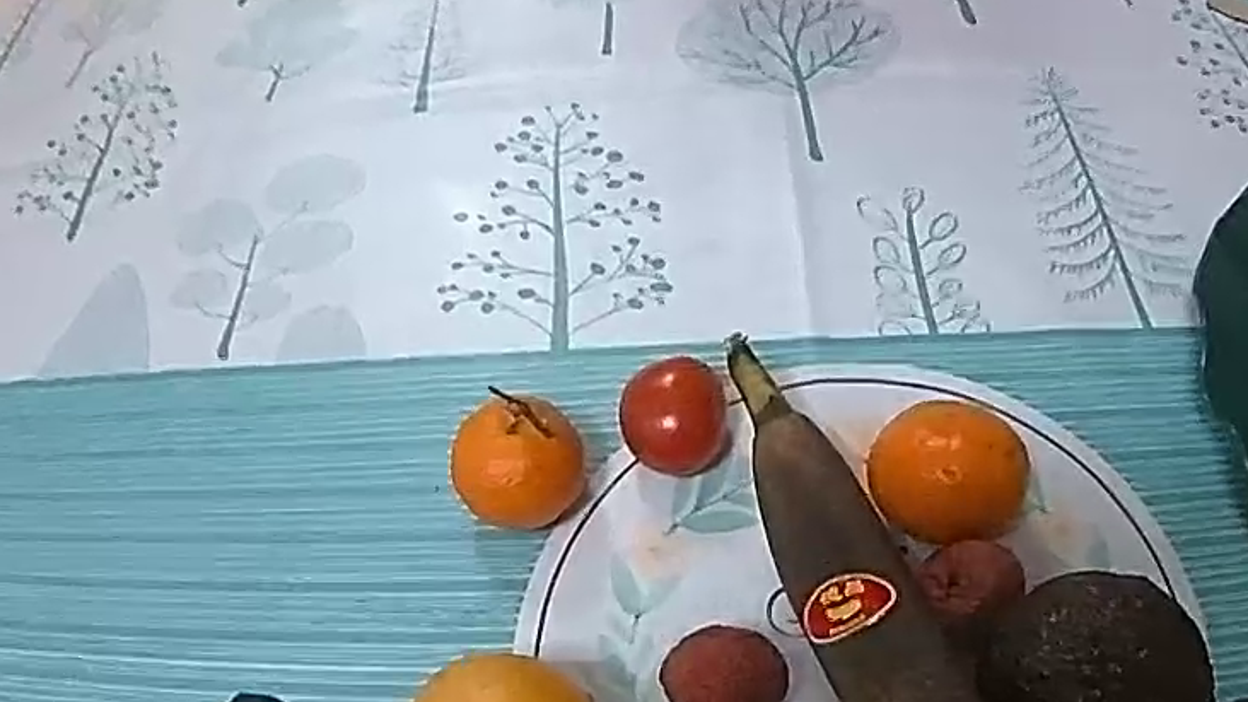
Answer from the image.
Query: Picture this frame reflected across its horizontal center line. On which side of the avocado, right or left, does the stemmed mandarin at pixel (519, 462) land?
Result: left
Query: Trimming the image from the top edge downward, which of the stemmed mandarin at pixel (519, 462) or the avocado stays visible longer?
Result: the avocado
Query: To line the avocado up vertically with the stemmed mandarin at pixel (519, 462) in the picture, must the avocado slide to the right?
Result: no
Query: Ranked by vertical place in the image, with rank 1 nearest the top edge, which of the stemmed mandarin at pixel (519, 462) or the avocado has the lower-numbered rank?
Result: the stemmed mandarin
